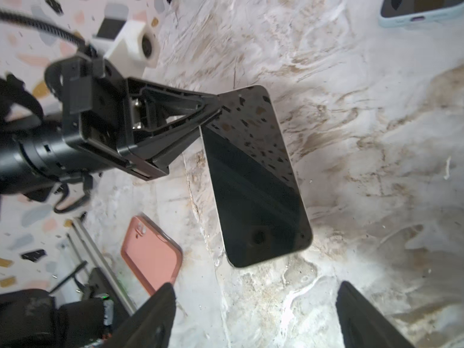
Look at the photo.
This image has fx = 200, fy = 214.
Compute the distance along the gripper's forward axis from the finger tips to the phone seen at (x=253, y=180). About 8.3 cm.
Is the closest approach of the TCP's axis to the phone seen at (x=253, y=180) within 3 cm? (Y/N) Y.
